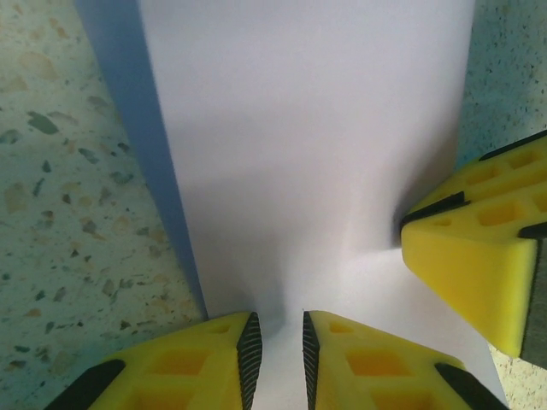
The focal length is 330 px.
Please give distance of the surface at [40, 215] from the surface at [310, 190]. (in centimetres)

6.5 cm

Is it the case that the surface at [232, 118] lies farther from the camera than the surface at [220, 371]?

yes

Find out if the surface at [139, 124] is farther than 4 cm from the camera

yes

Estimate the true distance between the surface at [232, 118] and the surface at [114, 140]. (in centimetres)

2.7 cm

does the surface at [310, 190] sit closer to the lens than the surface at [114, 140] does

no

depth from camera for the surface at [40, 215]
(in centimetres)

6.5 cm

